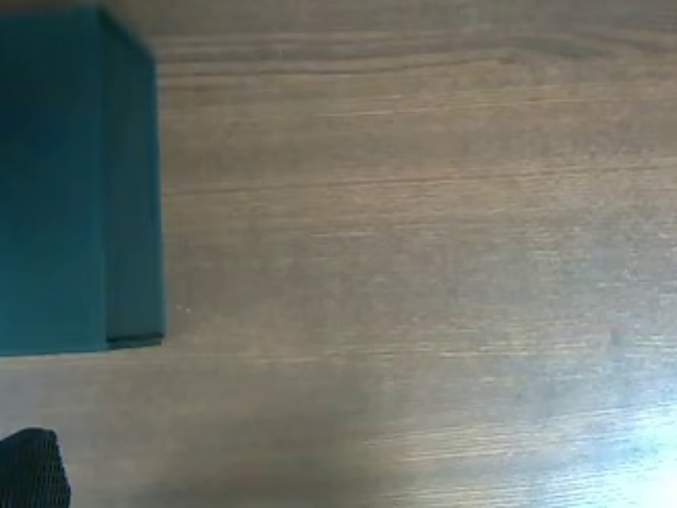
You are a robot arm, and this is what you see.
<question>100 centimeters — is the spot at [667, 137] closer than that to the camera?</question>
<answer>Yes</answer>
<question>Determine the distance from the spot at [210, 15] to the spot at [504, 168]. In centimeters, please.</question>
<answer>21.7 centimeters</answer>
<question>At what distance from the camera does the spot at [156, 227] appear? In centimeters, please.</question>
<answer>42.4 centimeters</answer>
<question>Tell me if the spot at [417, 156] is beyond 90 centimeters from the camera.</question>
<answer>No</answer>
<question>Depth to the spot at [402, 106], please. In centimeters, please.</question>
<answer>42.4 centimeters</answer>
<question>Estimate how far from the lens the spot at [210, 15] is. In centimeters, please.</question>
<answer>44.3 centimeters</answer>
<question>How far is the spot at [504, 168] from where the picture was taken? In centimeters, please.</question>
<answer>41.5 centimeters</answer>
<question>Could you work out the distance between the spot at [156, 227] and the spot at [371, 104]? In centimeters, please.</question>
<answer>15.5 centimeters</answer>
